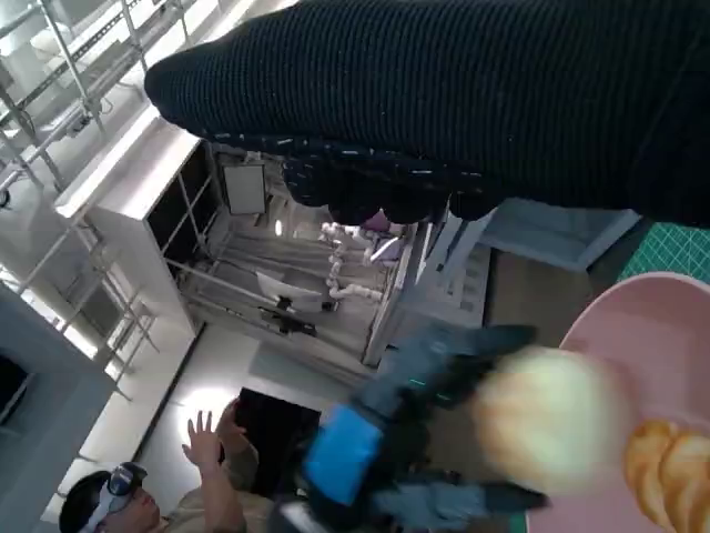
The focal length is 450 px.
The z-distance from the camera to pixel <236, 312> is 4.18 m.
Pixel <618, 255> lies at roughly 1.76 m from the camera.
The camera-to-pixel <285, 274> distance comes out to 4.58 m.
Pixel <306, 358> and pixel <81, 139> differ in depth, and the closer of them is pixel <81, 139>.
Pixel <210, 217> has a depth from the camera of 4.78 m.
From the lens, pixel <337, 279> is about 4.37 m away.
